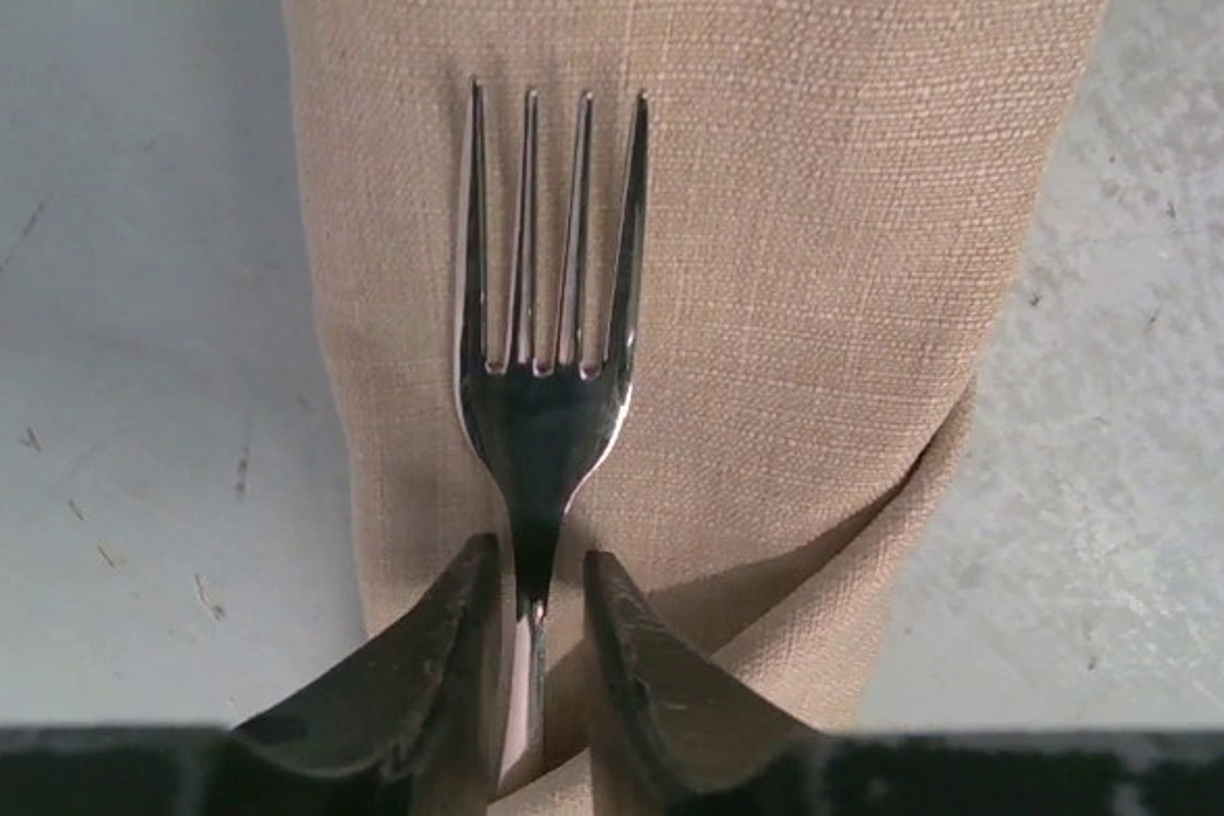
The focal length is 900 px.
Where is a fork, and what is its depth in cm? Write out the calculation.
Pixel: (540, 398)
Opposite edges: (462, 427), (614, 436)
Size in the image = sqrt((614 - 462)**2 + (436 - 427)**2) = 152 px
Actual size ~ 2.2 cm
Distance = focal length * actual size / size in the image = 900 * 2.2 / 152 = 13.0 cm
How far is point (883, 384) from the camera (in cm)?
12.6
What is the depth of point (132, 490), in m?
0.164
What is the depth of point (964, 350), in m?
0.123
